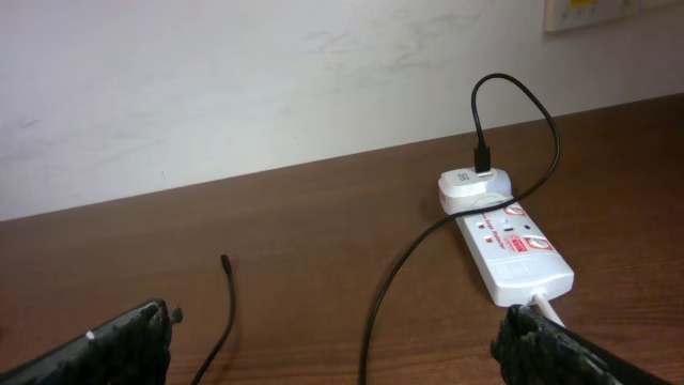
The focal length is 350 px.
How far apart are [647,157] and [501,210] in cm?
23.9

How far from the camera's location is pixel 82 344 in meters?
0.065

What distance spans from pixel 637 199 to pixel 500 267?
20.6 centimetres

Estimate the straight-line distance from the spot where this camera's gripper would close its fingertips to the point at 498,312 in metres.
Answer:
0.241

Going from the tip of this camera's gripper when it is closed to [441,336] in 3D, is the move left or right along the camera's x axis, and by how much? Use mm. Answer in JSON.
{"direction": "right", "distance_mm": 83}

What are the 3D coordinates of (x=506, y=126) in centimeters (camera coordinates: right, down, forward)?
(28.7, -11.2, 59.3)

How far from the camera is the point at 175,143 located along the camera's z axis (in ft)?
2.029

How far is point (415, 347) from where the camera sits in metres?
0.274

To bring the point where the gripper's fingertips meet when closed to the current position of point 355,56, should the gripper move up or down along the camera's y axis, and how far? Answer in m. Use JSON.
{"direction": "up", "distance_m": 0.249}

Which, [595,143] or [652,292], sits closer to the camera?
[652,292]

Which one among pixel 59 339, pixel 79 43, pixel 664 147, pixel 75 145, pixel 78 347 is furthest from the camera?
pixel 75 145

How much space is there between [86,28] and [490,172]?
0.616m

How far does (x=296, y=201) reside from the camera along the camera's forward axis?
20.37 inches

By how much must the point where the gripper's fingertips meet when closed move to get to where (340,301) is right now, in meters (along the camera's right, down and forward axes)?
(0.002, 0.069, 0.237)

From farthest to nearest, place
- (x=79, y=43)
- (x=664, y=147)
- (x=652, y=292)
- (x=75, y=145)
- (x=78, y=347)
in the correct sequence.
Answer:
(x=75, y=145) → (x=79, y=43) → (x=664, y=147) → (x=652, y=292) → (x=78, y=347)

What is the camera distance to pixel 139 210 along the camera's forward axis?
1.988ft

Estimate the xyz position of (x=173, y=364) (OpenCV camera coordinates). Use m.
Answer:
(-0.147, 0.153, 0.306)

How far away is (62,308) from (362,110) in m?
0.494

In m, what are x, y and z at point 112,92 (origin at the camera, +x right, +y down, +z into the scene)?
(-0.378, -0.166, 0.575)

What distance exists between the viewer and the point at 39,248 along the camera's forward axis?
21.83 inches

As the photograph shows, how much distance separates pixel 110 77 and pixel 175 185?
0.209 m

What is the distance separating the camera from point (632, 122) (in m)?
0.518

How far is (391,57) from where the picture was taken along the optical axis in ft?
1.796

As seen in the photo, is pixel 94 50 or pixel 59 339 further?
pixel 94 50

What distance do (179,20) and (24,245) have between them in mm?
455

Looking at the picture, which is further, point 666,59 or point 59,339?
point 666,59

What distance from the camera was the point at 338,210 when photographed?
1.551 feet
